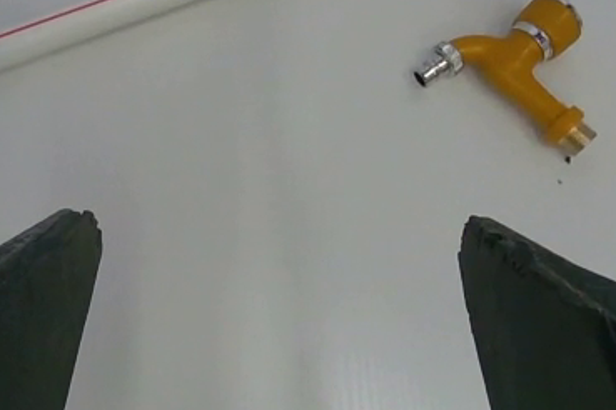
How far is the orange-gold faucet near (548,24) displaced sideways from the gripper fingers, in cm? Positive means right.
16.7
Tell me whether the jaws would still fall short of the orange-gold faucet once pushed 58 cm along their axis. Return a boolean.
False
